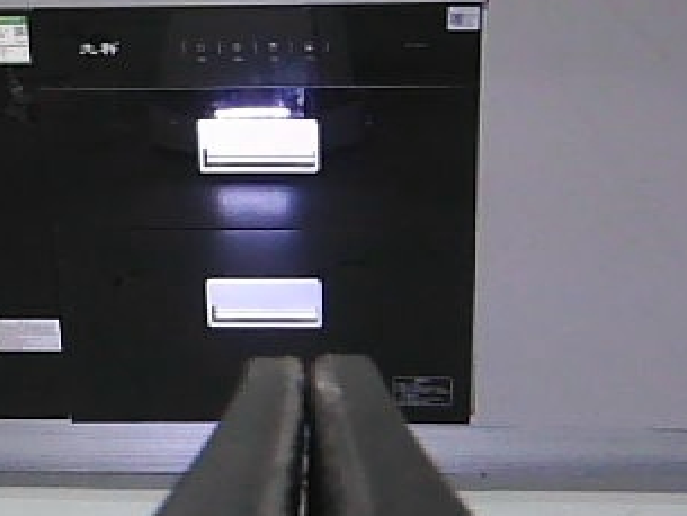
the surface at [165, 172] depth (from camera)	5 feet
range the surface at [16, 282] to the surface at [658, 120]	3 feet
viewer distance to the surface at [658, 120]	5 feet
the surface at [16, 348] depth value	5 feet
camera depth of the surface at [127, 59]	5 feet
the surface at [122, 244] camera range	5 feet
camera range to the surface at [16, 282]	5 feet
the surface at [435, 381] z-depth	5 feet
